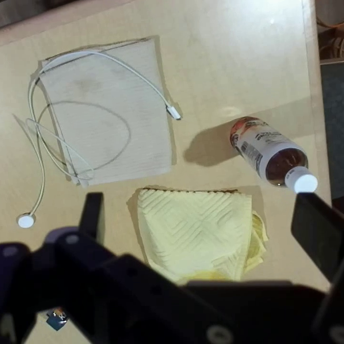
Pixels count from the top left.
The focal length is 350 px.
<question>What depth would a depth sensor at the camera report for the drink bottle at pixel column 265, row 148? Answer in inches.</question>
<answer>19.2 inches</answer>
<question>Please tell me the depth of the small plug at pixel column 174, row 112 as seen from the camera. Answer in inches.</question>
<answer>22.9 inches</answer>
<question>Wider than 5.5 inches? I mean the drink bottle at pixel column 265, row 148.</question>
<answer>No</answer>
